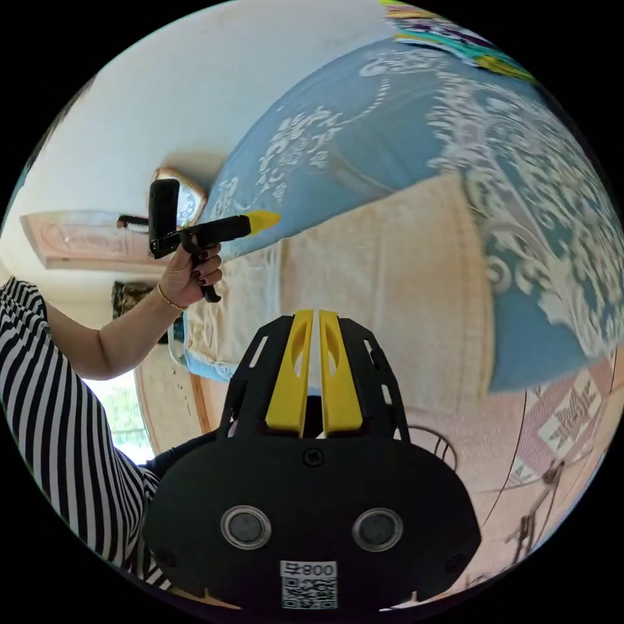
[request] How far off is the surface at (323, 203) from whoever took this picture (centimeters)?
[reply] 21.5 centimeters
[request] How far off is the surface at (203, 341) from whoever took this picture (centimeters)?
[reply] 47.7 centimeters
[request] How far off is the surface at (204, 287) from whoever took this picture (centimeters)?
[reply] 24.1 centimeters
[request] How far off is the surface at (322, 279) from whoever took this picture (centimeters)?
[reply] 21.4 centimeters
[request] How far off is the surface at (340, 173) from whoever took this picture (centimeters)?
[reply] 19.7 centimeters
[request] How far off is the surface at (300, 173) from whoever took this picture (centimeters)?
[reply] 25.0 centimeters
